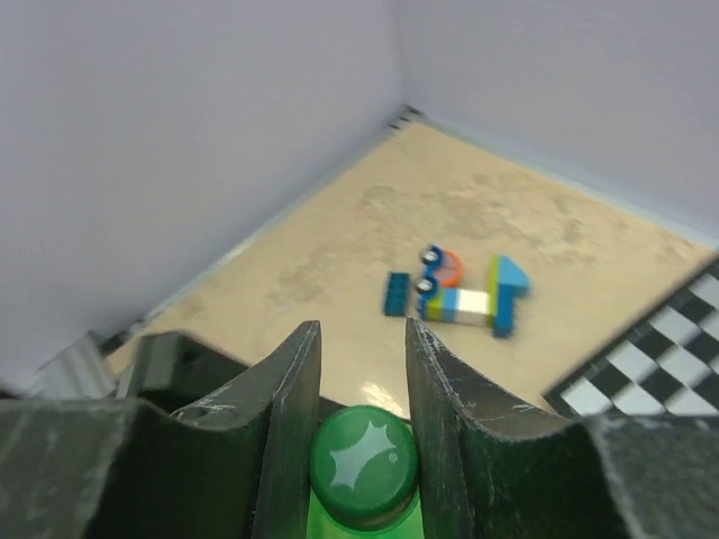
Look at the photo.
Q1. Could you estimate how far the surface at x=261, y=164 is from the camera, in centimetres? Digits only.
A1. 77.2

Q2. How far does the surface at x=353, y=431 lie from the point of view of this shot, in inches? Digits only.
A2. 4.5

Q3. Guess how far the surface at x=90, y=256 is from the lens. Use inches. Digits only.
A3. 25.7

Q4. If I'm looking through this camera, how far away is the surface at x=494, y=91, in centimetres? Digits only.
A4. 73.2

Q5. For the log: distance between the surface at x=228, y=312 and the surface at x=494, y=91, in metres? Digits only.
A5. 0.565

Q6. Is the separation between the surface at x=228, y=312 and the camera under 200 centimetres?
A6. yes

